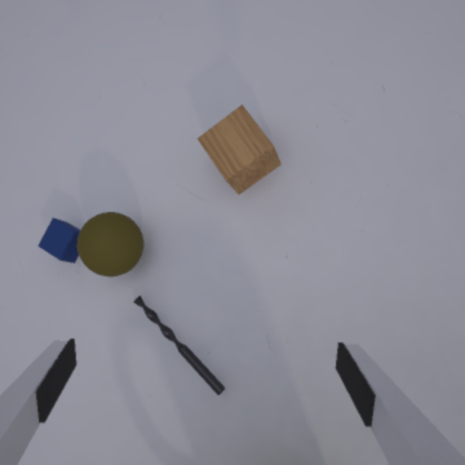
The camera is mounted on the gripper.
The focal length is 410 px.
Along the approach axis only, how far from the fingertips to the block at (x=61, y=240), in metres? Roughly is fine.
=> Roughly 0.16 metres.
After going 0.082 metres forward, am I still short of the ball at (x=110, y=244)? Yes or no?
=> Yes.
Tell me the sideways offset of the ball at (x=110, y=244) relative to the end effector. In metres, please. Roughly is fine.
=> 0.06 metres left.
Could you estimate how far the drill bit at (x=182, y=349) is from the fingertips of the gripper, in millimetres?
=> Roughly 131 millimetres.
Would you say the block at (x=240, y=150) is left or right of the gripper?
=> Right.
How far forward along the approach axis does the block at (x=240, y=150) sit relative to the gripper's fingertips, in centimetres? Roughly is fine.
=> Roughly 13 centimetres.
